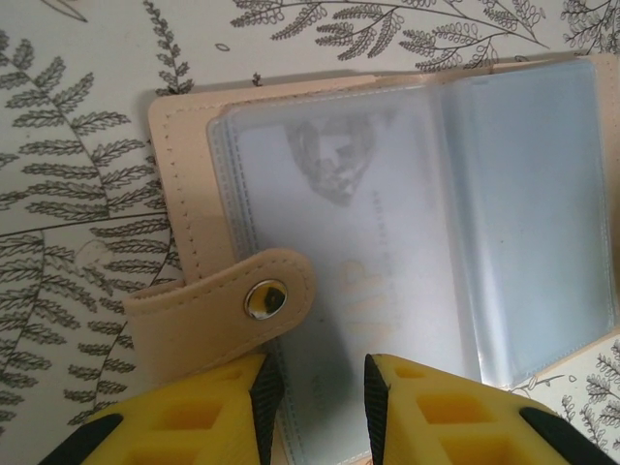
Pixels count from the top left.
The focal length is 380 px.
Depth estimate for pixel x=90, y=330, please.
[A] 8.3 cm [B] 4.0 cm [C] 5.8 cm
=> [A]
I want to know how far the card holder at x=387, y=223 is from the camera.
[A] 10.2 cm [B] 6.6 cm
=> [A]
Compare the depth of pixel x=115, y=83 and pixel x=572, y=64. Which is farther?
[A] pixel x=572, y=64 [B] pixel x=115, y=83
=> [A]
